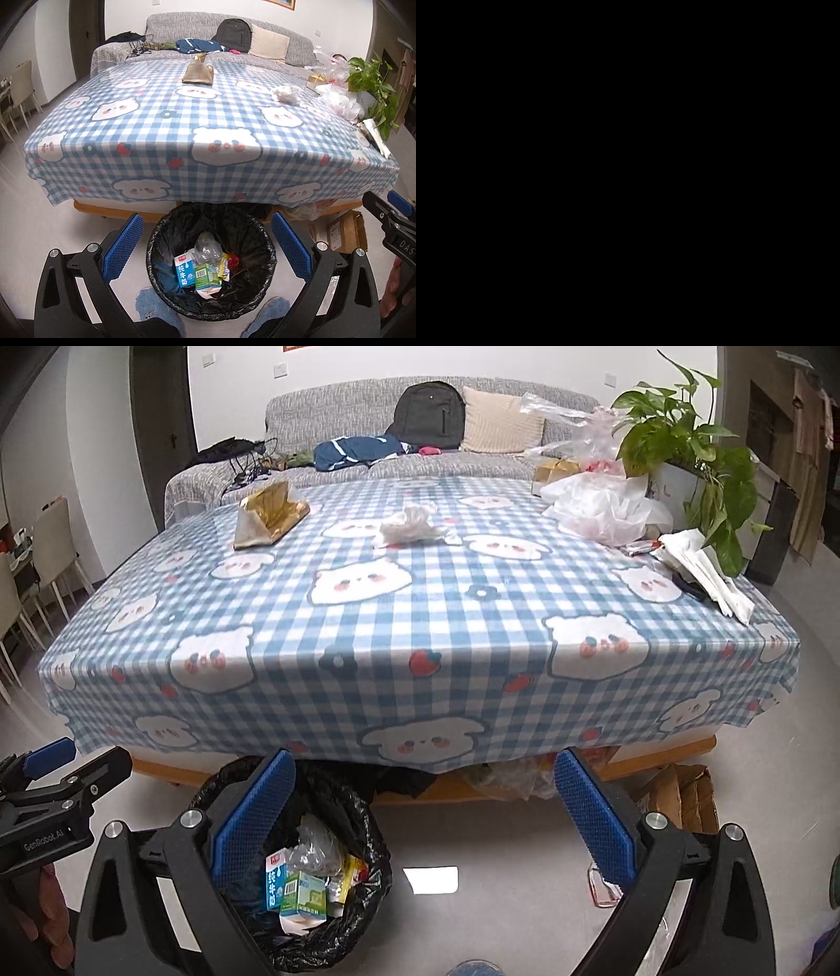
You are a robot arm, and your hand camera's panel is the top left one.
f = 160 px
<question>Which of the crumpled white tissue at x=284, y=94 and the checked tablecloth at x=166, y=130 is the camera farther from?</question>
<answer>The crumpled white tissue</answer>
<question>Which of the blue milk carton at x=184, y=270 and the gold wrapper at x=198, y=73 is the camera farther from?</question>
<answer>The blue milk carton</answer>
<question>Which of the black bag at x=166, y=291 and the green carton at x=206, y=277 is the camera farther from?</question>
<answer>The green carton</answer>
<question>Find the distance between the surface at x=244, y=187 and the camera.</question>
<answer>29.1 centimetres</answer>
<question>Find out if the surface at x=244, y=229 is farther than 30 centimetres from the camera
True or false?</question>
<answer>True</answer>
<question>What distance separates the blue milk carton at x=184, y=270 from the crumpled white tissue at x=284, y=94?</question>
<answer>56.4 centimetres</answer>
